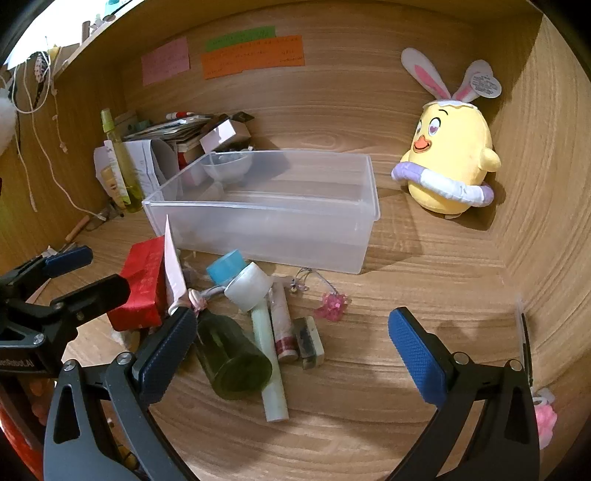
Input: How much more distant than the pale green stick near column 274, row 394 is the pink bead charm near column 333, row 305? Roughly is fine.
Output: around 66 mm
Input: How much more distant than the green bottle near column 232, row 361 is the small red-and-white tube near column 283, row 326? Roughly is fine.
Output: around 59 mm
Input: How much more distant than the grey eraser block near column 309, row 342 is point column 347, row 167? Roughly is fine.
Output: around 154 mm
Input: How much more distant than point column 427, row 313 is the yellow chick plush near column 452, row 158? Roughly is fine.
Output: around 37 mm
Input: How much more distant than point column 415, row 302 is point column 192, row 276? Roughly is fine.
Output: around 47 mm
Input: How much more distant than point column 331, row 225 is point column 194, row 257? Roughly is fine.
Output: around 74 mm
